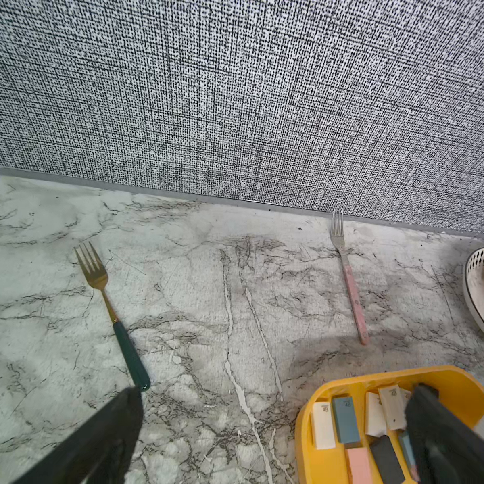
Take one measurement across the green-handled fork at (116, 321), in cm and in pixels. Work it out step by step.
Physical size ≈ 19.8 cm
Opposite edges: (82, 244), (146, 389)
Size in the image = √((146 − 82)² + (389 − 244)²) = 158 px
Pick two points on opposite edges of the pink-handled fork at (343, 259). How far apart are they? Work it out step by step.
Physical size ≈ 21.5 cm
Opposite edges: (333, 211), (362, 344)
Size in the image = √((362 − 333)² + (344 − 211)²) = 136 px
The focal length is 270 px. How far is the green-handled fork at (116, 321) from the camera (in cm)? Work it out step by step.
Distance = focal length × physical size ÷ size in the image = 270 × 19.8 ÷ 158 = 33.8 cm
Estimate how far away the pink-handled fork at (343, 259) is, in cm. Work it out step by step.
Distance = focal length × physical size ÷ size in the image = 270 × 21.5 ÷ 136 = 42.7 cm
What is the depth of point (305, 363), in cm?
35.2
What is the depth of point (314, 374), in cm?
34.8
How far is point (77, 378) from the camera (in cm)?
29.1
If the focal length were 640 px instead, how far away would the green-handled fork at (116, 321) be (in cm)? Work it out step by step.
Distance = focal length × physical size ÷ size in the image = 640 × 19.8 ÷ 158 = 80.2 cm
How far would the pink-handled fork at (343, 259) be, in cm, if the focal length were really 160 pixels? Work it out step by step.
Distance = focal length × physical size ÷ size in the image = 160 × 21.5 ÷ 136 = 25.3 cm
